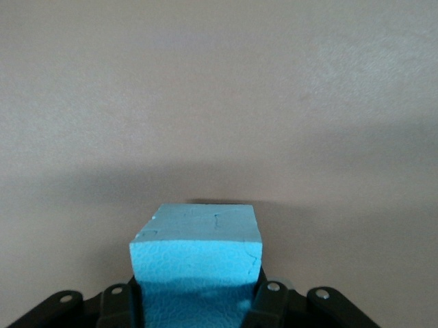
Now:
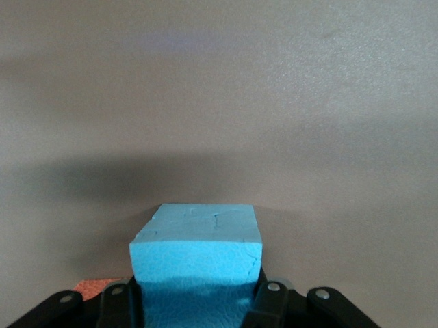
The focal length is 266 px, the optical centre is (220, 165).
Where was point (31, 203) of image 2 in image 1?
[50, 240]
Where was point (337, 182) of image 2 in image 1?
[316, 224]
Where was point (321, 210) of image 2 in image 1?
[303, 250]
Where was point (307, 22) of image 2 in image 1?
[285, 87]
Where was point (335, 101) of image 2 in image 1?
[312, 154]
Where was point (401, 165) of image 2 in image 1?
[374, 210]
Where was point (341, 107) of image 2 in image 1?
[317, 159]
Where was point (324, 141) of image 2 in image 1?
[303, 189]
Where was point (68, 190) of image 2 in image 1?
[81, 230]
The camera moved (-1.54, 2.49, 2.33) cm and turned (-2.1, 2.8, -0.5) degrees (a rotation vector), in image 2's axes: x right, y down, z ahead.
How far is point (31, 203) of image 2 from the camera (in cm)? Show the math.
In image 1: (50, 240)
Lens distortion: small
Corrected for the turn = (50, 240) rotated by (2.1, -2.8, 0.5) degrees = (32, 230)
Parallax in y = 230 − 203 = 27 px
Pixels from centre = 230 − 165 = 65 px
Depth = (focal length × move down − pixels from centre × move ahead) ÷ parallax = (266 × 2.49 − 65 × 2.33) ÷ 27 = (662.34 − 151.45) ÷ 27 = 510.89 ÷ 27 = 18.9 cm
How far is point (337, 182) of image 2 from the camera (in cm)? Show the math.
In image 1: (316, 224)
Lens distortion: small
Corrected for the turn = (316, 224) rotated by (2.1, -2.8, 0.5) degrees = (300, 214)
Parallax in x = 300 − 337 = -37 px
Pixels from centre = 300 − 220 = 80 px
Depth = (focal length × move right − pixels from centre × move ahead) ÷ parallax = (266 × (-1.54) − 80 × 2.33) ÷ (-37) = (-409.64 − 186.4) ÷ (-37) = -596.04 ÷ (-37) = 16.1 cm
